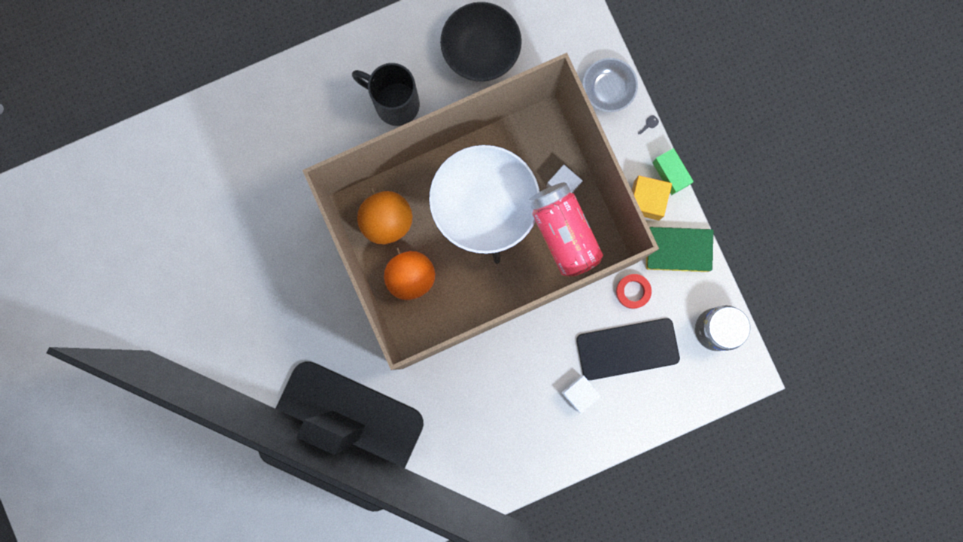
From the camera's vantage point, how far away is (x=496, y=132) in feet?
5.673

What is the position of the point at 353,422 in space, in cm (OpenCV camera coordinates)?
(-19.2, 22.7, 164.5)

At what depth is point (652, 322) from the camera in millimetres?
1699

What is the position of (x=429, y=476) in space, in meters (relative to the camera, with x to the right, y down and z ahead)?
(-0.079, 0.317, 1.688)

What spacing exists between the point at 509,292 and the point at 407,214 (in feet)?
0.665

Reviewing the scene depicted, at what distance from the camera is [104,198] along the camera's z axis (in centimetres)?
172.4

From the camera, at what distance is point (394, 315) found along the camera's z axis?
1706 millimetres

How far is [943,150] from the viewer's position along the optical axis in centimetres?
256.2

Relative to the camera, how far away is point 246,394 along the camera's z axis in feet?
5.573

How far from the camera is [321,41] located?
1745 millimetres

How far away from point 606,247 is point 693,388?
257 mm

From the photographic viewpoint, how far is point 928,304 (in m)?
2.533

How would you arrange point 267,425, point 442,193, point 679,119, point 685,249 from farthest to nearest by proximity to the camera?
point 679,119
point 685,249
point 442,193
point 267,425

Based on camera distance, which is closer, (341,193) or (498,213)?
(498,213)

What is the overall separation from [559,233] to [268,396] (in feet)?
1.756

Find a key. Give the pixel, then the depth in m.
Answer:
(649, 123), 1.730 m

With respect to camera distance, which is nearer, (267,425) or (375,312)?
(267,425)

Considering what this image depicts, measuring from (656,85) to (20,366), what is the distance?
5.052 ft
